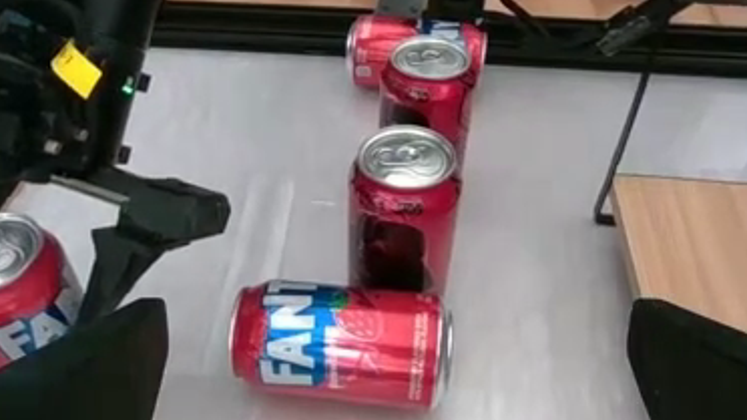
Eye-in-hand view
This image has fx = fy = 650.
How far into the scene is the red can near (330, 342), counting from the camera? Around 35.1 cm
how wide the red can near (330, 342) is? Around 6.2 cm
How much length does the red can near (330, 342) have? Around 11.9 cm
